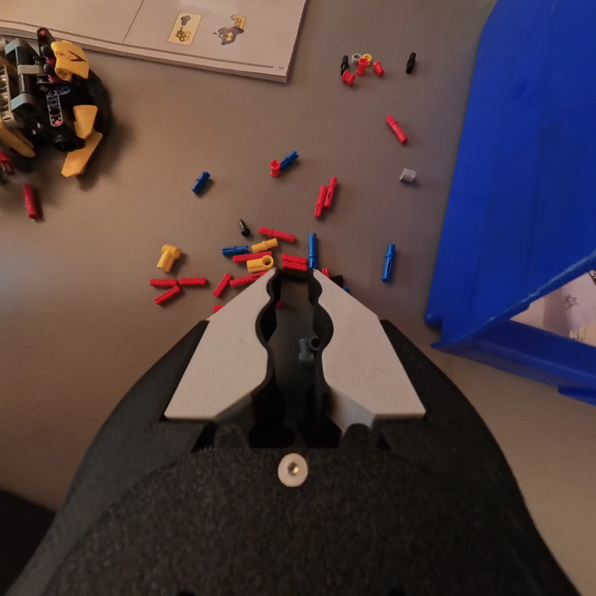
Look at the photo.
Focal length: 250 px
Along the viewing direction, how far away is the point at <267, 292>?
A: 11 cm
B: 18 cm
A: 11 cm
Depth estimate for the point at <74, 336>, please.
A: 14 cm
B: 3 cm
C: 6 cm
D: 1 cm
A: 14 cm
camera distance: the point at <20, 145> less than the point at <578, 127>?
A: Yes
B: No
B: No
